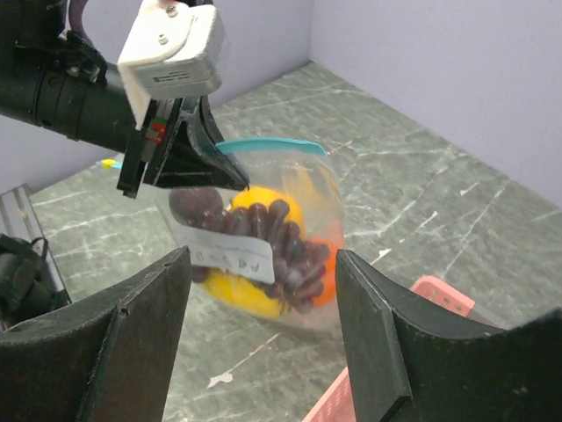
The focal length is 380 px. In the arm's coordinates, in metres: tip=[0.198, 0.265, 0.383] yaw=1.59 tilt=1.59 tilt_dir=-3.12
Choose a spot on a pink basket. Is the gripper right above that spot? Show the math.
Pink basket: pixel (335, 406)
Spot straight below the gripper: below the picture
Gap right in the picture ≈ 0.043 m
Gap up in the picture ≈ 0.029 m
Picture right, in the arm's axes = (cos(yaw), sin(yaw)) = (cos(1.59), sin(1.59)) = (-0.019, 1.000)
Picture up, in the arm's axes = (-sin(yaw), cos(yaw)) = (-1.000, -0.019)
Move = gap right · picture right + gap up · picture up = 0.043 · (-0.019, 1.000) + 0.029 · (-1.000, -0.019) = (-0.030, 0.042) m
Goal = tip + move = (0.198, 0.265) + (-0.030, 0.042) = (0.168, 0.307) m
Length of the move = √((-0.030)² + 0.042²) = 0.052 m
Lined up (within 0.02 m)? 0.052 ≥ 0.02, so no
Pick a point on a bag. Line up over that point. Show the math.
Bag: pixel (262, 233)
Spot straight below the gripper: below the picture
Gap right in the picture ≈ -0.021 m
Gap up in the picture ≈ 0.127 m
Picture right, in the arm's axes = (cos(yaw), sin(yaw)) = (cos(1.59), sin(1.59)) = (-0.019, 1.000)
Picture up, in the arm's axes = (-sin(yaw), cos(yaw)) = (-1.000, -0.019)
Move = gap right · picture right + gap up · picture up = -0.021 · (-0.019, 1.000) + 0.127 · (-1.000, -0.019) = (-0.127, -0.023) m
Goal = tip + move = (0.198, 0.265) + (-0.127, -0.023) = (0.071, 0.242) m
Length of the move = √((-0.127)² + (-0.023)²) = 0.129 m
Lined up before moving (within 0.02 m)? 0.129 ≥ 0.02, so no
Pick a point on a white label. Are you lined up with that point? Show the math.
White label: pixel (236, 254)
Spot straight below the gripper: below the picture
Gap right in the picture ≈ -0.048 m
Gap up in the picture ≈ 0.122 m
Picture right, in the arm's axes = (cos(yaw), sin(yaw)) = (cos(1.59), sin(1.59)) = (-0.019, 1.000)
Picture up, in the arm's axes = (-sin(yaw), cos(yaw)) = (-1.000, -0.019)
Move = gap right · picture right + gap up · picture up = -0.048 · (-0.019, 1.000) + 0.122 · (-1.000, -0.019) = (-0.121, -0.050) m
Goal = tip + move = (0.198, 0.265) + (-0.121, -0.050) = (0.077, 0.215) m
Length of the move = √((-0.121)² + (-0.050)²) = 0.131 m
Lined up (within 0.02 m)? 0.131 ≥ 0.02, so no
